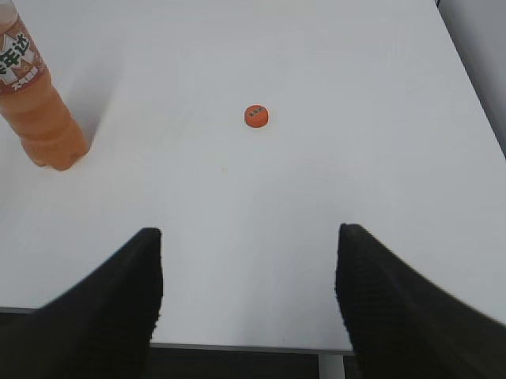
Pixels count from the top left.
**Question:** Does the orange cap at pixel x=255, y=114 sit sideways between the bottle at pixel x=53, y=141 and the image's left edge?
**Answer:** no

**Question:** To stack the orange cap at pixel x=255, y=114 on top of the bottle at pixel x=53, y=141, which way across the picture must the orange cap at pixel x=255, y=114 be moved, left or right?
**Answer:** left

